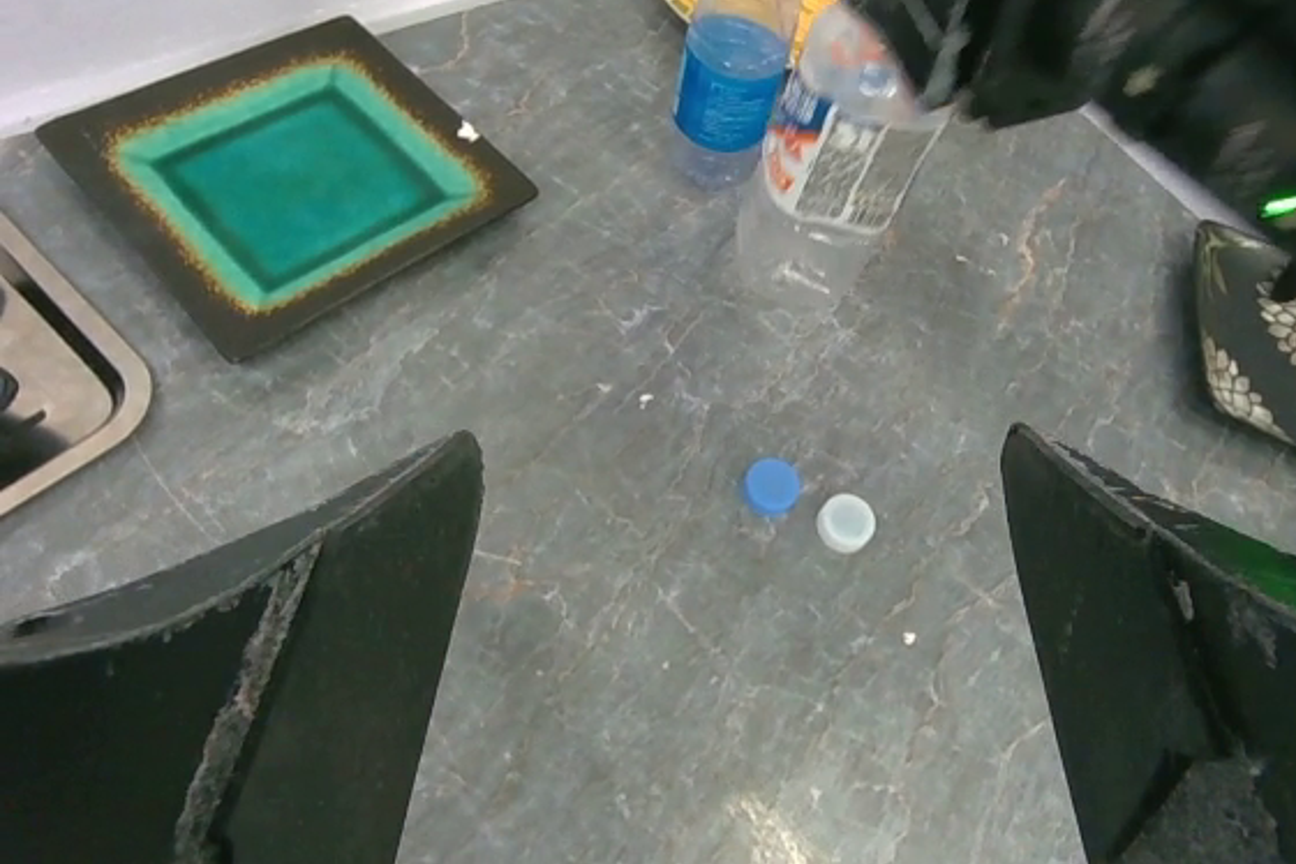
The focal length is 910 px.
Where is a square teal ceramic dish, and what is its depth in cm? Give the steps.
Position in the image: (285, 174)
Edges: (137, 246), (423, 86)
Apparent size = sqrt((423 - 137)^2 + (246 - 86)^2) = 328 px
True size ≈ 20.0 cm
Depth = focal length * true size / apparent size = 910 * 20.0 / 328 = 55.5 cm
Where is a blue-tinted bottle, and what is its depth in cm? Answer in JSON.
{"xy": [747, 12], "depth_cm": 52.3}
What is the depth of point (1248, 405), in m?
0.633
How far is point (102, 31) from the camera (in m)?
0.559
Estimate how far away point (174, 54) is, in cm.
59.8
